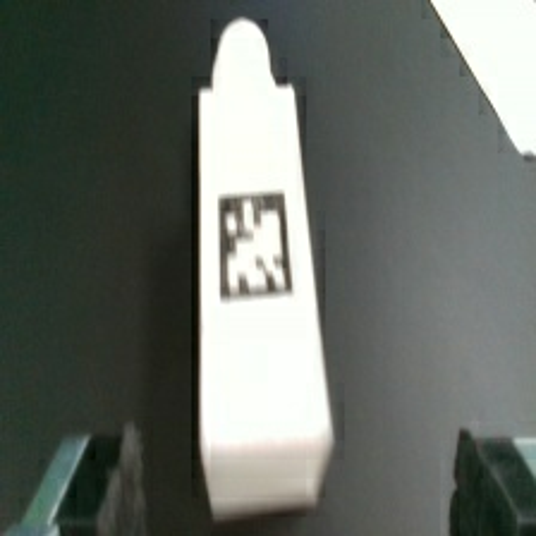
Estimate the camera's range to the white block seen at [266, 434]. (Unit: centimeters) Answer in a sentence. Relative to the camera, the white block seen at [266, 434] sits at a depth of 8.9 cm.
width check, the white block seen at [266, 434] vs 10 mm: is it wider yep
